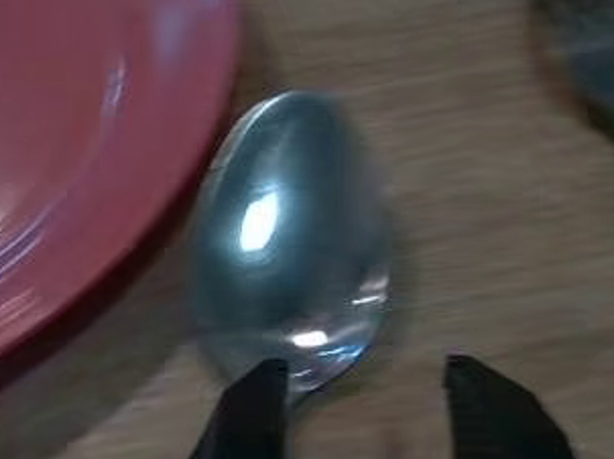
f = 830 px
[request] The spot at (612, 277) to the spot at (249, 287), how far in mm?
[reply] Around 71 millimeters.
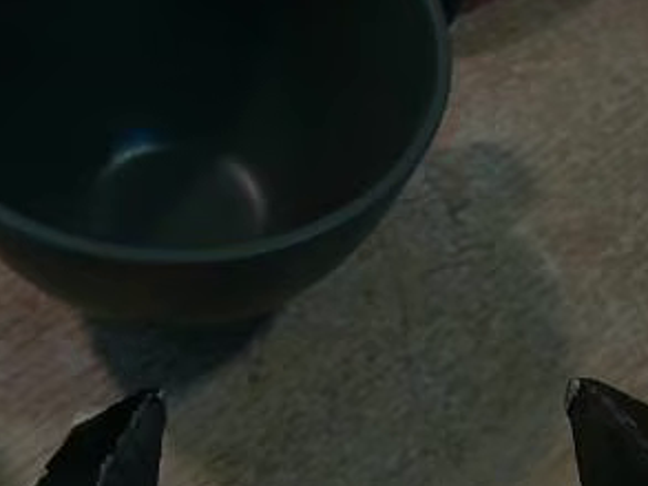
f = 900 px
[request] The spot at (89, 365) to the spot at (47, 431), how far in mm?
[reply] Around 17 millimeters.
